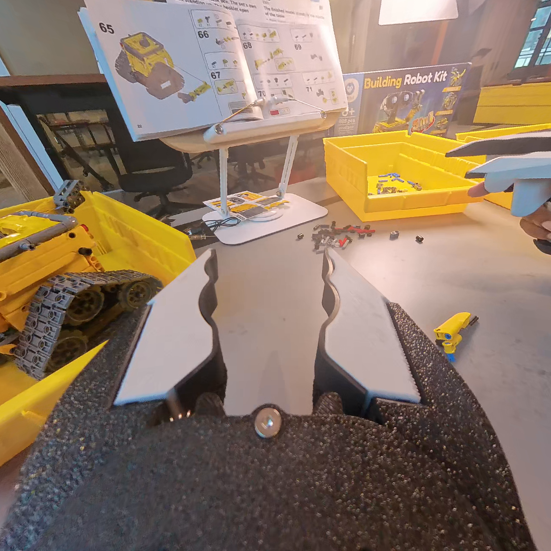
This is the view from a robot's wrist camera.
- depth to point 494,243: 345 mm
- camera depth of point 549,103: 682 mm
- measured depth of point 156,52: 264 mm
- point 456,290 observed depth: 274 mm
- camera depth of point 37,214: 225 mm
